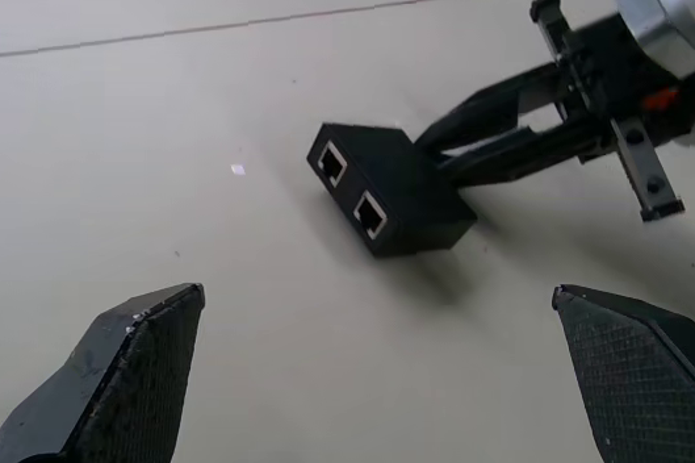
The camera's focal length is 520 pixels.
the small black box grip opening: 6.1 cm
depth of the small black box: 19.0 cm
